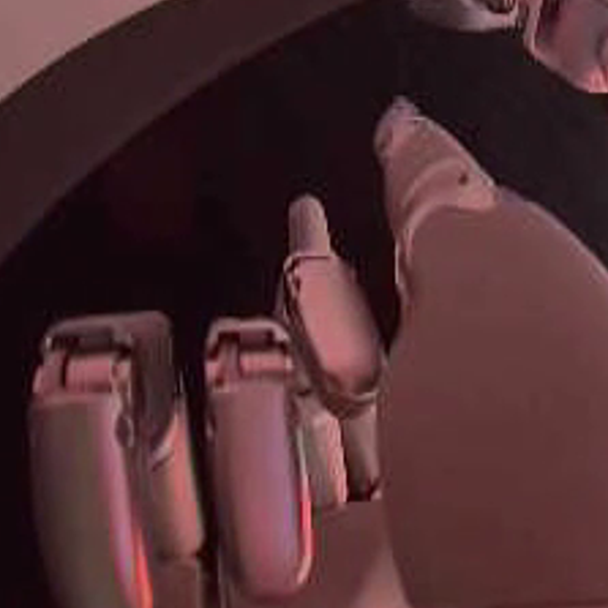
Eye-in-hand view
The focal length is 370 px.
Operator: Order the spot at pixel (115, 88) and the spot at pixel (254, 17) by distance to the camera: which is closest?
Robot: spot at pixel (115, 88)
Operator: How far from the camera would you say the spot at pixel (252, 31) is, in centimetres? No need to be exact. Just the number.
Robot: 35
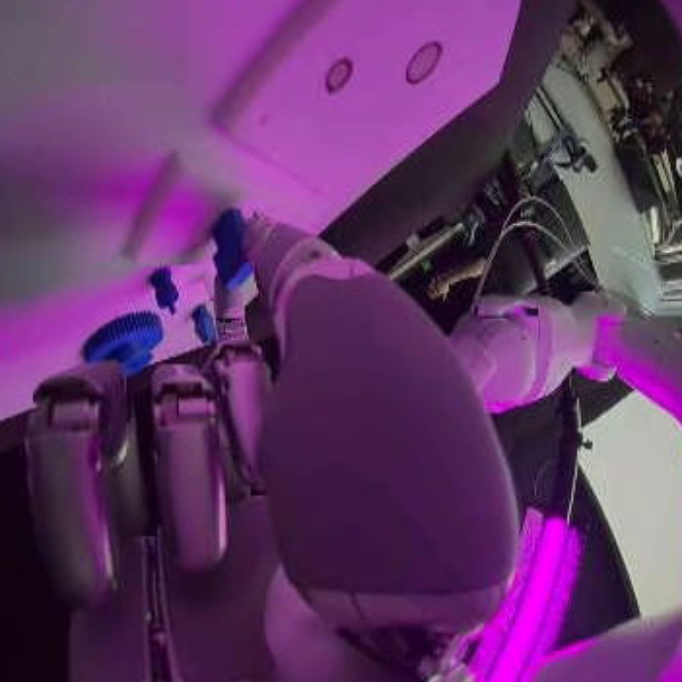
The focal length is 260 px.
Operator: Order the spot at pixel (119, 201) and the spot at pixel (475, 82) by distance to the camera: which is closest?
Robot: spot at pixel (119, 201)
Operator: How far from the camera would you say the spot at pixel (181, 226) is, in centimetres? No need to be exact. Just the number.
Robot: 10
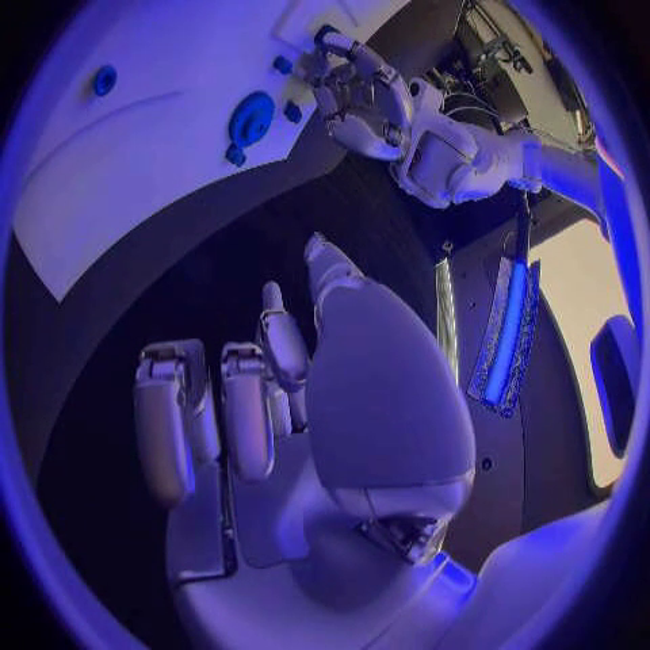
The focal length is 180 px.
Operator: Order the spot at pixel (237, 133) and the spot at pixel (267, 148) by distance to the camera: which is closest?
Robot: spot at pixel (237, 133)
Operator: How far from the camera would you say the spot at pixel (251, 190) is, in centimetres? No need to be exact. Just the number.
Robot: 32
